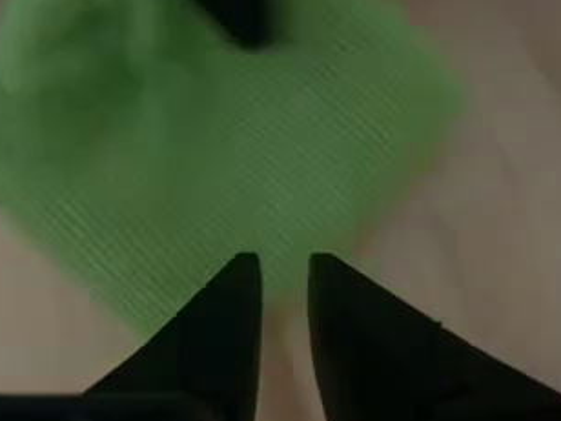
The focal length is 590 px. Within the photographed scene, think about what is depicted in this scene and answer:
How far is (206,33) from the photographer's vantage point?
17.9cm

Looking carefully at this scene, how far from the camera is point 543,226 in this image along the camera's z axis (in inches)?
6.45

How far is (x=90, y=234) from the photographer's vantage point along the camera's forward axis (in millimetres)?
172

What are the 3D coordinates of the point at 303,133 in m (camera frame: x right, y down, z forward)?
(0.006, -0.022, 0.173)

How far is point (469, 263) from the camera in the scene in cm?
16.4

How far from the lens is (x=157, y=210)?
173mm

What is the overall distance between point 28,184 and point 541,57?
15.7 cm

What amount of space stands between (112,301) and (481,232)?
0.349 feet

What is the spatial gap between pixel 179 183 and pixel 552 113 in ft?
0.355

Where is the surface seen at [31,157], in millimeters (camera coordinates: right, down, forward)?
(-76, -16, 175)

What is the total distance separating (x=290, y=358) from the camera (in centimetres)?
16.4

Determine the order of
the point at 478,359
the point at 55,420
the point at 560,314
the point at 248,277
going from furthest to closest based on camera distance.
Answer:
the point at 560,314, the point at 248,277, the point at 478,359, the point at 55,420

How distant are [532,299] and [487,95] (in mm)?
58

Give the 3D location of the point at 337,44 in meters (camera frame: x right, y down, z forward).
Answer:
(0.017, -0.050, 0.178)

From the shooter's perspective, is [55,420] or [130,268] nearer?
[55,420]

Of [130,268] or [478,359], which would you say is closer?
[478,359]

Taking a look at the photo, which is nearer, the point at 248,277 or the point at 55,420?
the point at 55,420

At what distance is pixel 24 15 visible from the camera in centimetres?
18.5

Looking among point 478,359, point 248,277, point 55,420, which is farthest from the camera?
point 248,277

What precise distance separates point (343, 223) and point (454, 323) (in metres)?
0.039

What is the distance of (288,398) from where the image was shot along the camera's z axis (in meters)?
0.162

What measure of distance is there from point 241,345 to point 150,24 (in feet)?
0.444

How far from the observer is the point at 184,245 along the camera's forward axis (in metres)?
0.171
